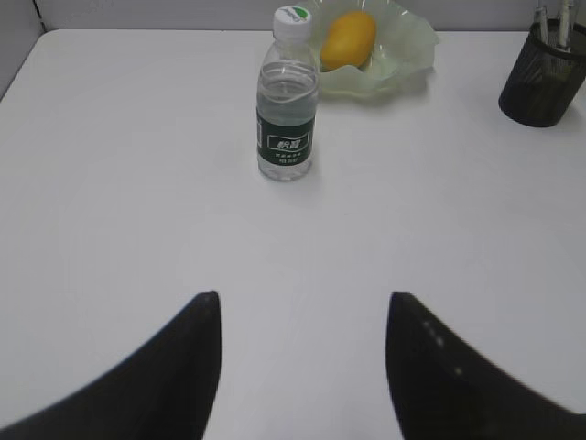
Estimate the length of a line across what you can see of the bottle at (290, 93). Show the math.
Real span: about 5.4 cm
Opposite edges: (257, 92), (316, 95)
Span in pixels = sqrt((316 - 257)^2 + (95 - 92)^2) = 59 px
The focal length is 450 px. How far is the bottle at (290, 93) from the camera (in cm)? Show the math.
Distance from the camera = focal length * real span / span in pixels = 450 * 5.4 / 59 = 41.2 cm
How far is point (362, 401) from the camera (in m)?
0.329
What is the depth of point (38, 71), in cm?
58.4
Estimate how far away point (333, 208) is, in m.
0.452
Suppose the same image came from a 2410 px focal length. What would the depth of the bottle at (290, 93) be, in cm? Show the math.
Distance from the camera = focal length * real span / span in pixels = 2410 * 5.4 / 59 = 220.6 cm
